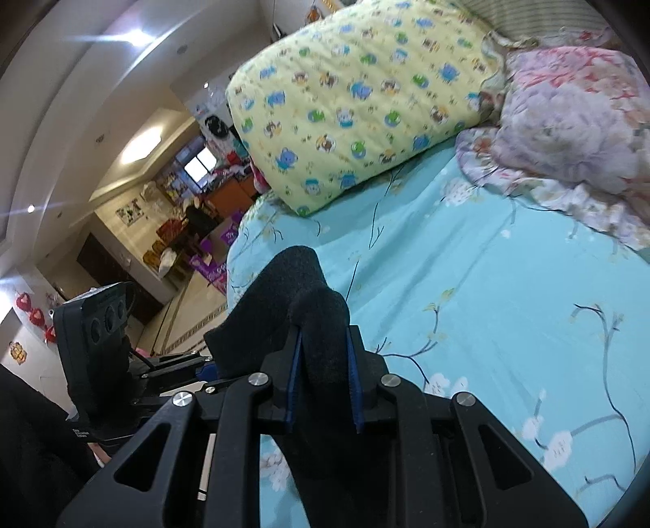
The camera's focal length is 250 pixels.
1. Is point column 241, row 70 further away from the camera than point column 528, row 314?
Yes
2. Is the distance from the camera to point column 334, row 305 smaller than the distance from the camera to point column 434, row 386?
Yes
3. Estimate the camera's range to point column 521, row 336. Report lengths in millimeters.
Roughly 155 millimeters
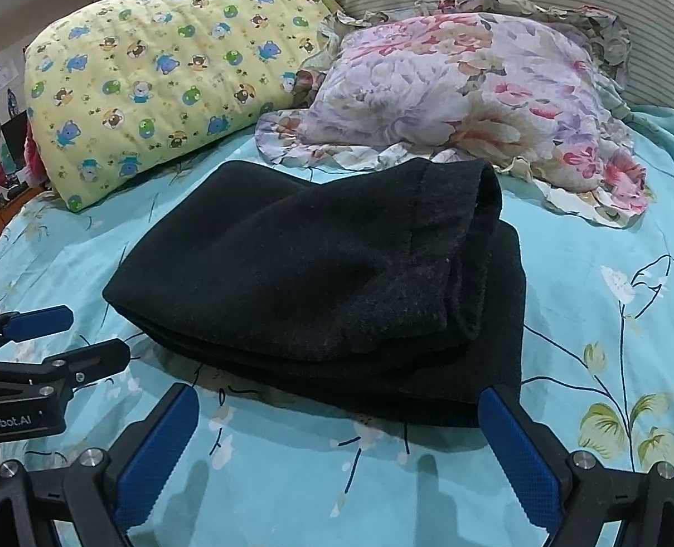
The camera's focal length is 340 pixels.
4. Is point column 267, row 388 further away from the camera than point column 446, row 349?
Yes
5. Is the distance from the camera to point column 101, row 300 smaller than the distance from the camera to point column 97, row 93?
Yes
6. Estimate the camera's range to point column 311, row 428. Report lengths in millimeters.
Roughly 164 millimeters
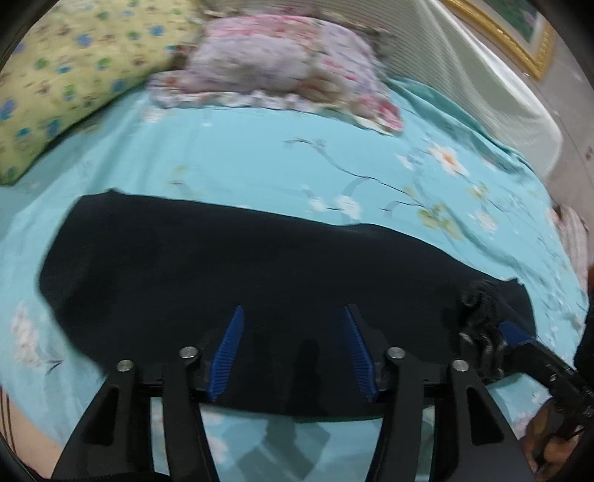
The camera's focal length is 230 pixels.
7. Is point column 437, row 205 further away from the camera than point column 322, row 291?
Yes
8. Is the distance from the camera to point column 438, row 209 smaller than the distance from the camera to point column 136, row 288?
No
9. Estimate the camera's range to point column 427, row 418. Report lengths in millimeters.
Roughly 127 millimeters
